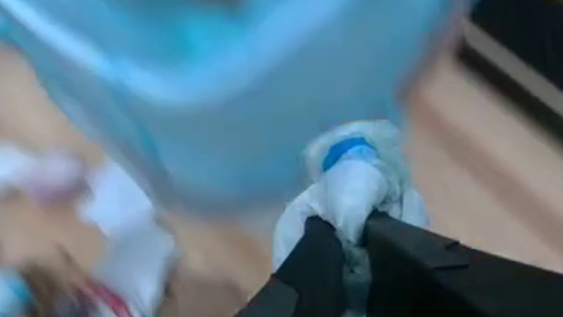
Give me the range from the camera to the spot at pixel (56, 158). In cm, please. 45.2 cm
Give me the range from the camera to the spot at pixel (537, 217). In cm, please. 41.8 cm
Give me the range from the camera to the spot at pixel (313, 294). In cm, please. 6.8 cm
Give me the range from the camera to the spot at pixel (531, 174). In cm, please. 43.4 cm
